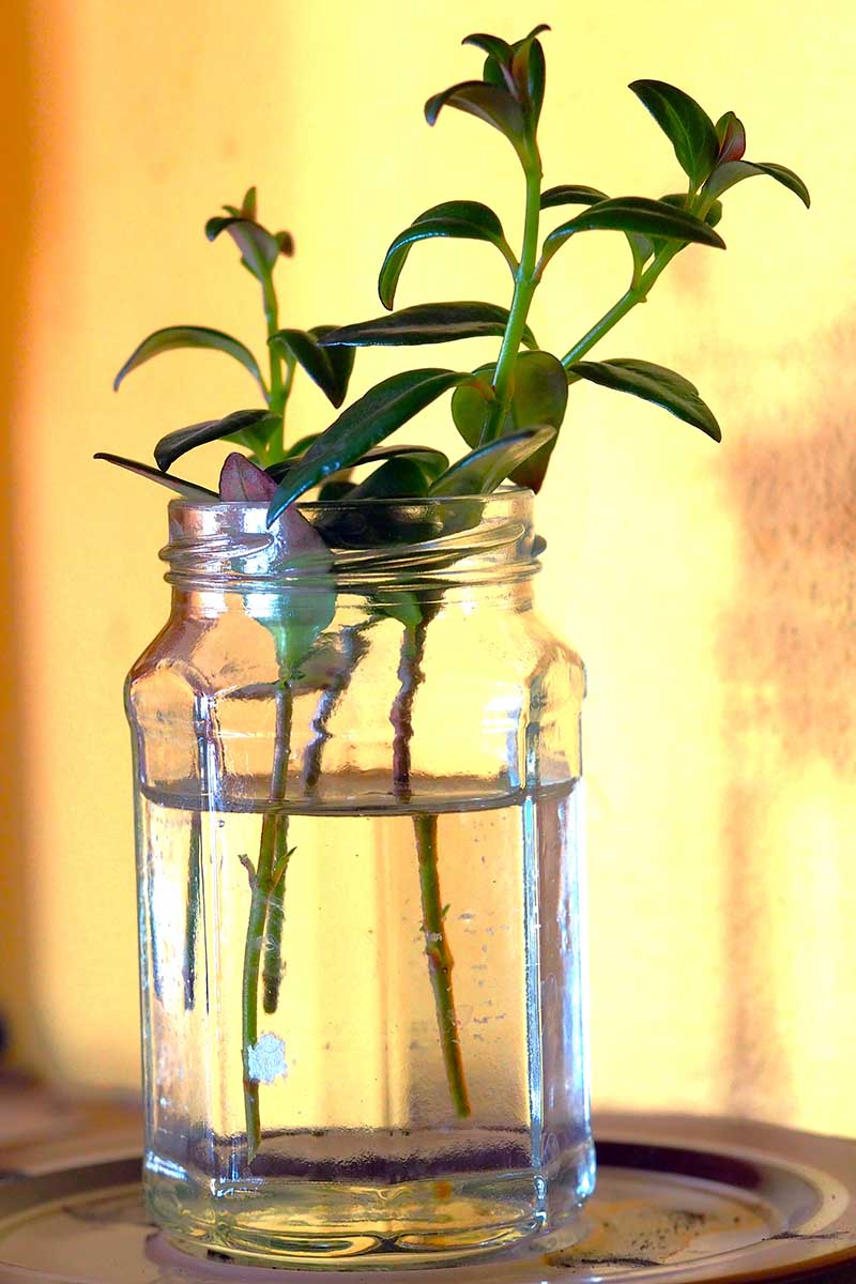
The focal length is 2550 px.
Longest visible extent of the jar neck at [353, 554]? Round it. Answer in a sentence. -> At full length, the jar neck at [353, 554] measures close to 6 cm.
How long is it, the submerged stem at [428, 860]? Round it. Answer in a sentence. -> In the real world, the longest dimension of the submerged stem at [428, 860] is about 9 cm.
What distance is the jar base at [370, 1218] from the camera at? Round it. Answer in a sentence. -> The image puts the jar base at [370, 1218] at a depth of 44 cm.
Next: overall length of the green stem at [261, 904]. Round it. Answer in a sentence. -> Measured end to end, the green stem at [261, 904] is approximately 8 cm.
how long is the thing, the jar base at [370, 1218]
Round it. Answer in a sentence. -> Judging from the image, the jar base at [370, 1218] is about 7 cm long.
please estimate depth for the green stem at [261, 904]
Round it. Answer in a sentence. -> The camera depth at the green stem at [261, 904] is 45 cm.
